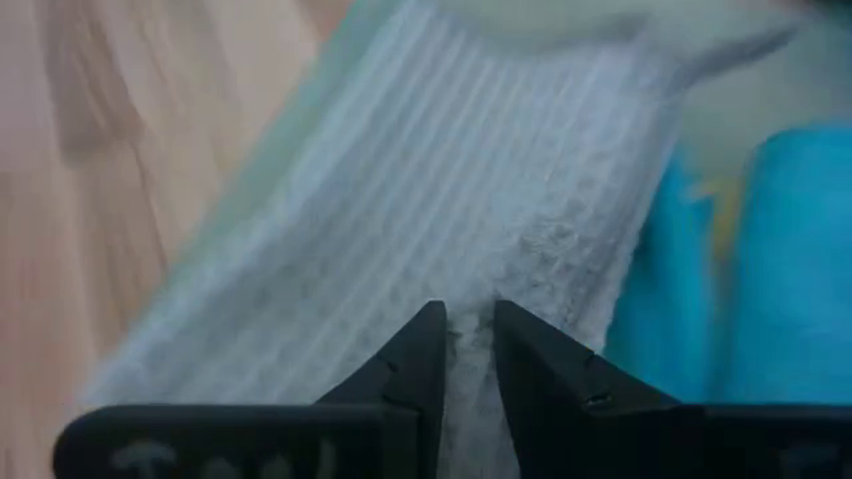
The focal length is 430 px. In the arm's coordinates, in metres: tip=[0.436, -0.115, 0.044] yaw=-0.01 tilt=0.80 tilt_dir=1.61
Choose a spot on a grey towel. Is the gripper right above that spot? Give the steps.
Grey towel: pixel (439, 225)
Going straight down, the gripper lands at: (464, 355)
Gap right in the image ≈ -0.008 m
Gap up in the image ≈ 0.049 m
Image right, in the arm's axes = (cos(yaw), sin(yaw)) = (cos(-0.01), sin(-0.01)) = (1.000, -0.010)
Image up, in the arm's axes = (-sin(yaw), cos(yaw)) = (0.010, 1.000)
Move = gap right * image right + gap up * image up = -0.008 * (1.000, -0.010) + 0.049 * (0.010, 1.000) = (-0.008, 0.049) m
New position = tip + move = (0.436, -0.115) + (-0.008, 0.049) = (0.428, -0.066) m
Distance to move = sqrt((-0.008)^2 + 0.049^2) = 0.050 m
Lined up (within 0.02 m)? 0.050 >= 0.02, so no
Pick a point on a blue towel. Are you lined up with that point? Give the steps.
Blue towel: pixel (786, 253)
Going straight down, the gripper lands at: (464, 355)
Gap right in the image ≈ 0.090 m
Gap up in the image ≈ 0.018 m
Image right, in the arm's axes = (cos(yaw), sin(yaw)) = (cos(-0.01), sin(-0.01)) = (1.000, -0.010)
Image up, in the arm's axes = (-sin(yaw), cos(yaw)) = (0.010, 1.000)
Move = gap right * image right + gap up * image up = 0.090 * (1.000, -0.010) + 0.018 * (0.010, 1.000) = (0.090, 0.017) m
New position = tip + move = (0.436, -0.115) + (0.090, 0.017) = (0.526, -0.098) m
Distance to move = sqrt(0.090^2 + 0.017^2) = 0.092 m
Lined up (within 0.02 m)? 0.092 >= 0.02, so no
